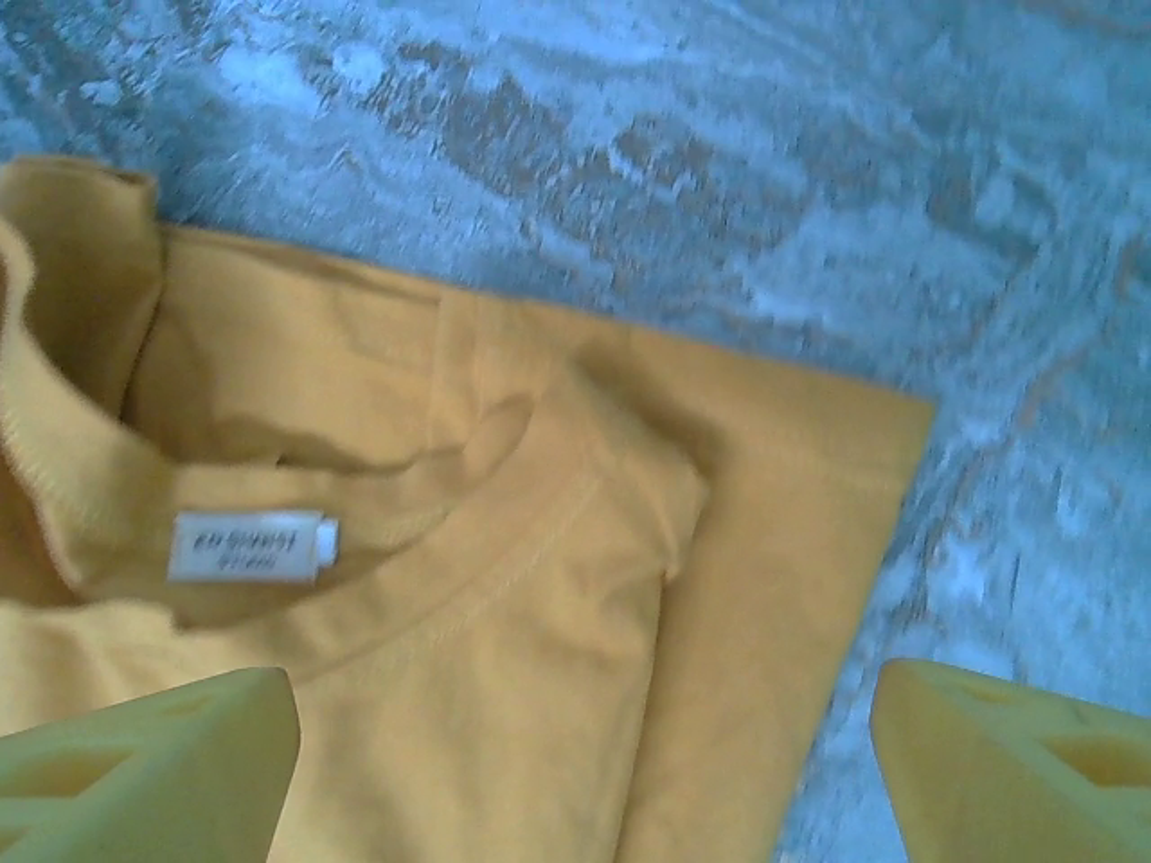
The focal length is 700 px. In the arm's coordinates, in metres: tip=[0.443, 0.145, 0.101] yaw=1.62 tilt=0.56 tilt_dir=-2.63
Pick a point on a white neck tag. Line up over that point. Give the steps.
White neck tag: pixel (252, 545)
Spot straight below the gripper: (667, 602)
Offset right in the picture: about -0.104 m
Offset up in the picture: about 0.013 m
Picture right, in the arm's axes = (cos(yaw), sin(yaw)) = (cos(1.62), sin(1.62)) = (-0.049, 0.999)
Picture up, in the arm's axes = (-sin(yaw), cos(yaw)) = (-0.999, -0.049)
Move = offset right * picture right + offset up * picture up = -0.104 * (-0.049, 0.999) + 0.013 * (-0.999, -0.049) = (-0.008, -0.105) m
Target = tip + move = (0.443, 0.145) + (-0.008, -0.105) = (0.435, 0.040) m
Length of the move = sqrt((-0.008)^2 + (-0.105)^2) = 0.105 m
Lined up already (within 0.02 m)? 0.105 >= 0.02, so no
